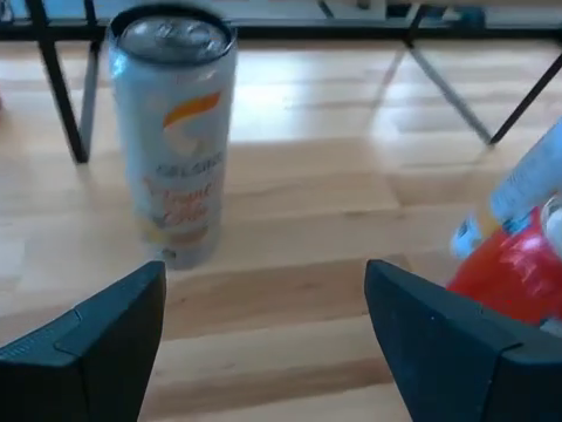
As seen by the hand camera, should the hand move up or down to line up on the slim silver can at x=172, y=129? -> up
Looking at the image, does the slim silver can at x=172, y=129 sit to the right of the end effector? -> No
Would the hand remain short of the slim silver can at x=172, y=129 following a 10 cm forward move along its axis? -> No
